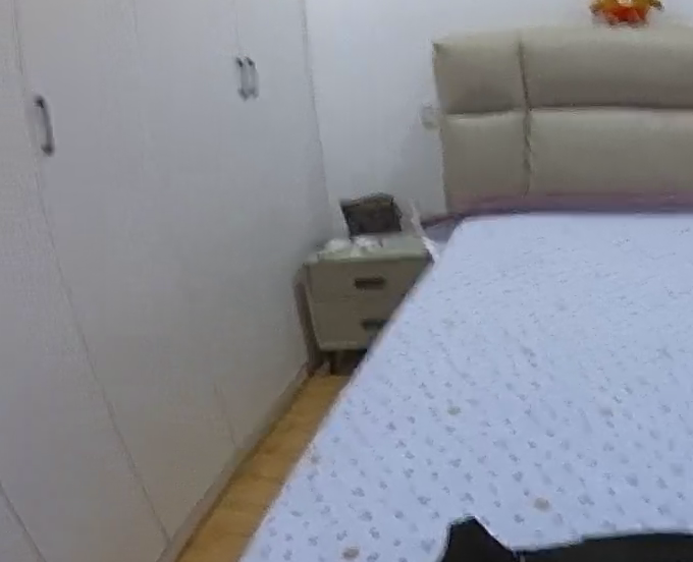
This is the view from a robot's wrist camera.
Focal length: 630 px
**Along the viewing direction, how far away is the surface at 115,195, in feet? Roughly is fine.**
5

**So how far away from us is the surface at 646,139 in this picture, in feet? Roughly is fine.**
6

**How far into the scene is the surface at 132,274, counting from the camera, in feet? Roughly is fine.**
5

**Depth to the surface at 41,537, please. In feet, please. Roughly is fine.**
4

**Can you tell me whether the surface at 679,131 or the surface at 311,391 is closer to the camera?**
surface at 679,131

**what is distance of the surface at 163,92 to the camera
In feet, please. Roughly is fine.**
6

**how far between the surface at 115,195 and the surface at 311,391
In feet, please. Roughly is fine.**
4

